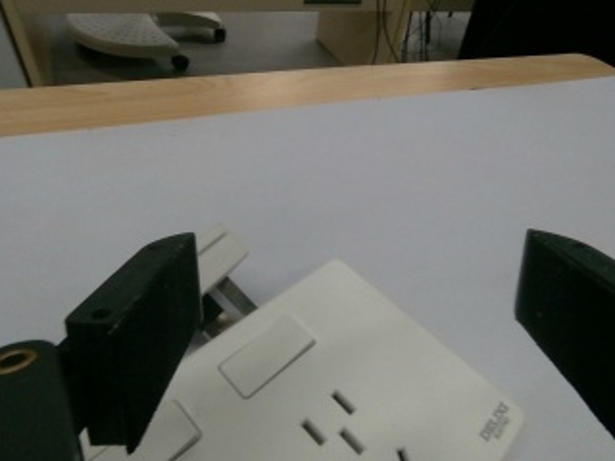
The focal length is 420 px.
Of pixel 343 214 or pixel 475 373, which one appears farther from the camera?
pixel 343 214

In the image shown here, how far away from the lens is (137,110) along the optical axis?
301 millimetres

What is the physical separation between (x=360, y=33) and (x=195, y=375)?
1684 mm

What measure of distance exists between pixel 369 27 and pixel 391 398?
5.248 feet

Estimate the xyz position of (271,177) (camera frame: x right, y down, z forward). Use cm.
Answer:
(-2.0, -3.0, 23.5)

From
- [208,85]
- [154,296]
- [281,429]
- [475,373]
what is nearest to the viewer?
[154,296]

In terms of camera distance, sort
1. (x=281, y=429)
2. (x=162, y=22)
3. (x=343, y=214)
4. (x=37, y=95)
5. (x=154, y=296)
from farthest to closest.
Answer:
1. (x=162, y=22)
2. (x=37, y=95)
3. (x=343, y=214)
4. (x=281, y=429)
5. (x=154, y=296)

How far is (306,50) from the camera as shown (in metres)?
1.879

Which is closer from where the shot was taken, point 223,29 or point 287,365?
point 287,365

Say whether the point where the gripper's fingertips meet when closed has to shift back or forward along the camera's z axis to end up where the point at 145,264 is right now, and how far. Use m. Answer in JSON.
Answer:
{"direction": "back", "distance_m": 0.026}

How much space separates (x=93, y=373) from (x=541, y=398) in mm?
162

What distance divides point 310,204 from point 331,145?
6.0 cm

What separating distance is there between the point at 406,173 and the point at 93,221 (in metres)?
0.173

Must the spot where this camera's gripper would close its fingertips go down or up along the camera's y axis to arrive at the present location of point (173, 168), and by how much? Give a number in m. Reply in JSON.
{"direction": "up", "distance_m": 0.042}

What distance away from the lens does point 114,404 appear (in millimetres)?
69

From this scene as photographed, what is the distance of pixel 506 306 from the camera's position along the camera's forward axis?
0.626ft

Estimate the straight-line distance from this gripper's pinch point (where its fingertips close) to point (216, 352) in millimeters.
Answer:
52

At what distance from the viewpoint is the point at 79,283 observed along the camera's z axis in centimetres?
17.1

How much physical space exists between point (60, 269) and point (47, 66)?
149.5cm

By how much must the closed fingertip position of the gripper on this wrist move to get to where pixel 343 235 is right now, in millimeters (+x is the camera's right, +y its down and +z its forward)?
(7, -5, 96)

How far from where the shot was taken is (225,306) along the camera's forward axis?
0.493 feet

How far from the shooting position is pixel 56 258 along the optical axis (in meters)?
0.179

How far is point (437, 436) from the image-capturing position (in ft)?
0.396

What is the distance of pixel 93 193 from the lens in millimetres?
208

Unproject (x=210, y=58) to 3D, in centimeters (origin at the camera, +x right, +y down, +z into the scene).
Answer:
(-39.6, -70.4, 170.8)

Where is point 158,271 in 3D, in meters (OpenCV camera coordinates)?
(-0.029, 0.008, 0.083)
